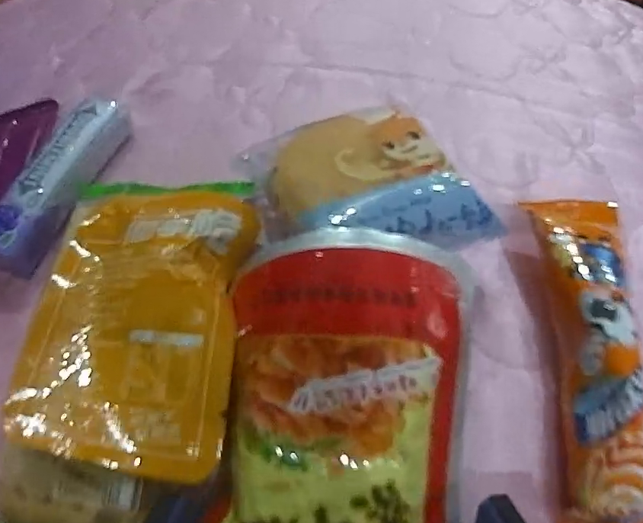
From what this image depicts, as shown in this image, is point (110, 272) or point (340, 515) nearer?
point (340, 515)

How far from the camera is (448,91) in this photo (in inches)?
7.50

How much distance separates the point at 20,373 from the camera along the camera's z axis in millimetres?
105

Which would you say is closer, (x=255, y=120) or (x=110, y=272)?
(x=110, y=272)

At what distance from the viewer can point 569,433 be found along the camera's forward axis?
106 mm

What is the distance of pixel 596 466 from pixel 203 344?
0.10 meters

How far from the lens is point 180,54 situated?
0.21 m

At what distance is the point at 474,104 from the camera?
0.19 m

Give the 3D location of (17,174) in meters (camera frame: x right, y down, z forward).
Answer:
(-0.128, -0.045, 0.168)

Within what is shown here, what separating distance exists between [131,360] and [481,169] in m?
0.13

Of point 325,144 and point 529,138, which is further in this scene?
point 529,138

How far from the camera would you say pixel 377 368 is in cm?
10.3

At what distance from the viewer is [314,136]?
146mm

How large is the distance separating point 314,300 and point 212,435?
4.1cm

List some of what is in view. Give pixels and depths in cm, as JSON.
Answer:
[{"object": "orange-yellow packet", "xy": [126, 340], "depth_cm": 11.3}]

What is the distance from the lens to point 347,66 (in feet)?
0.65

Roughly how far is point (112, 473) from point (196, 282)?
0.06 metres

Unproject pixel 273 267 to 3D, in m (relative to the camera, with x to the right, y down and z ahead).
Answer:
(-0.012, 0.002, 0.120)
